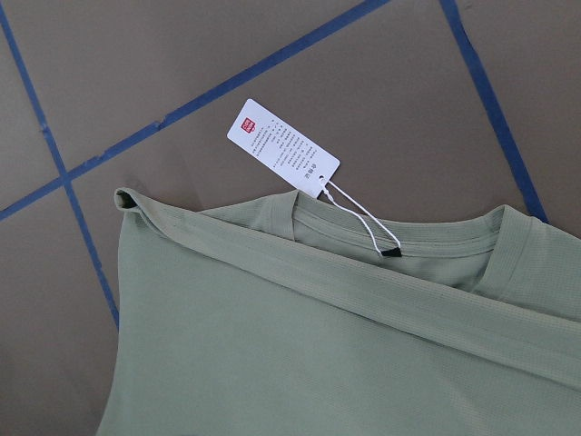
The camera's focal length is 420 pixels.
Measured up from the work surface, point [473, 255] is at 0.0 centimetres.
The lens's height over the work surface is 34.6 centimetres.
